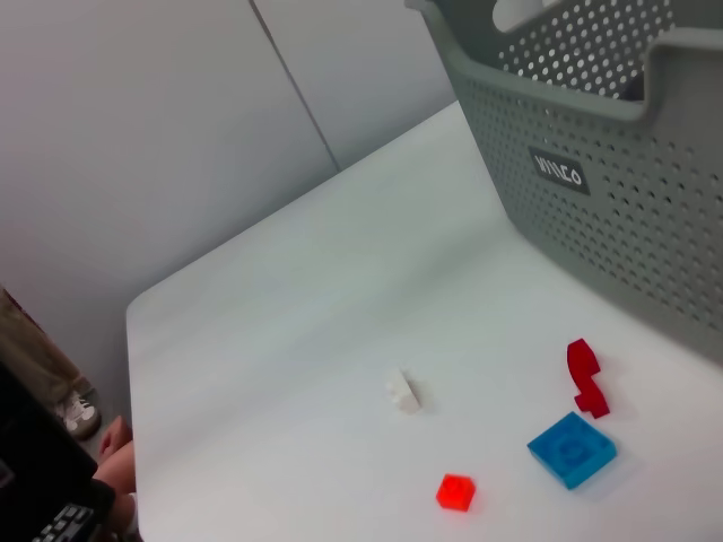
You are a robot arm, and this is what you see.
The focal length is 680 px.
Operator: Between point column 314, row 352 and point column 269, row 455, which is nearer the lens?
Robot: point column 269, row 455
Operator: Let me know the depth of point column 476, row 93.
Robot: 44.1 centimeters
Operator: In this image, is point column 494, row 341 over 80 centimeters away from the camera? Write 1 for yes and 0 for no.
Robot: 0
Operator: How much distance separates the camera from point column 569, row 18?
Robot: 53.6 centimeters
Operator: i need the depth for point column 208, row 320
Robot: 68.0 centimeters
